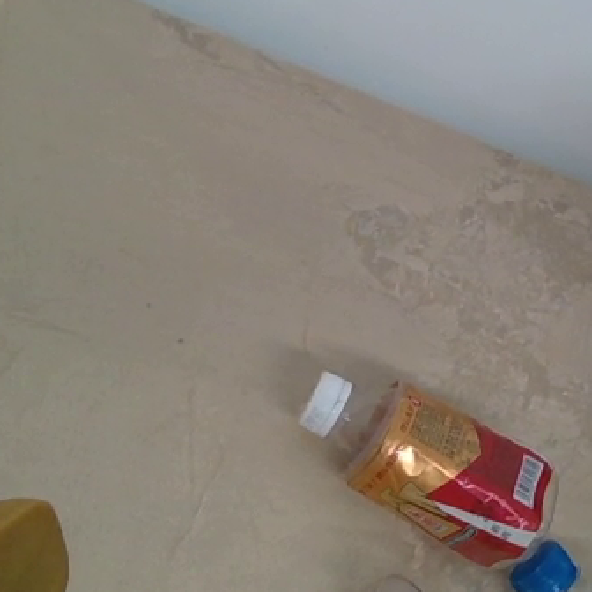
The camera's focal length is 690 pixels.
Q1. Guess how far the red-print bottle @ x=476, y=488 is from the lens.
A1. 325 mm.

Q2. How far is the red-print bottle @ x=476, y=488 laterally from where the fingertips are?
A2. Right: 38 mm.

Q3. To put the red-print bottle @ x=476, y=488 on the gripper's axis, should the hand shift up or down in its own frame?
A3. Down.

